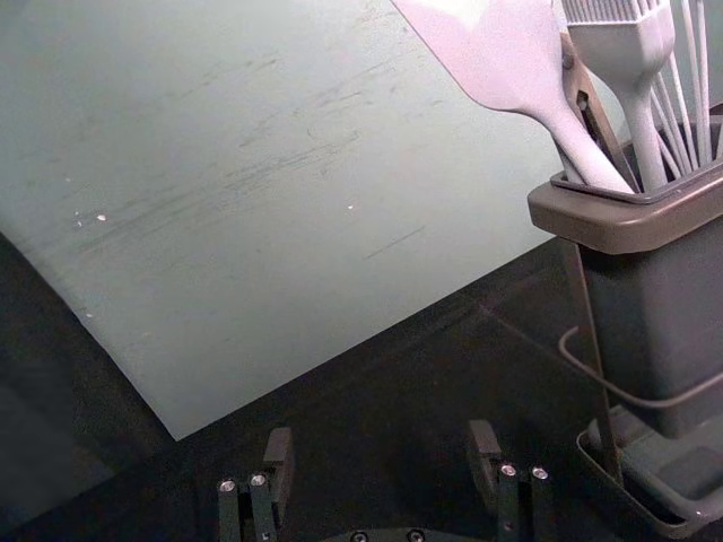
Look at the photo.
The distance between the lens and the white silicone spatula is 7.3 inches.
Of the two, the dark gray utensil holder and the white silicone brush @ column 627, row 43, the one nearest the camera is the white silicone brush.
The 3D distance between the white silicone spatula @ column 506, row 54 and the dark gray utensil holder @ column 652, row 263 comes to 4.7 inches.
